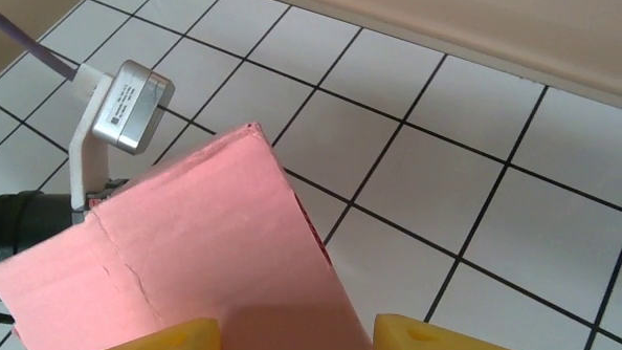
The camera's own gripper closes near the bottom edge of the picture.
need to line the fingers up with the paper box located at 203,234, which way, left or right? left
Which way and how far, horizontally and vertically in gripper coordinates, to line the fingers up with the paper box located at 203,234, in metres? left by 0.020 and up by 0.023
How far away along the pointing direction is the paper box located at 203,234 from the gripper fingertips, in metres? 0.008
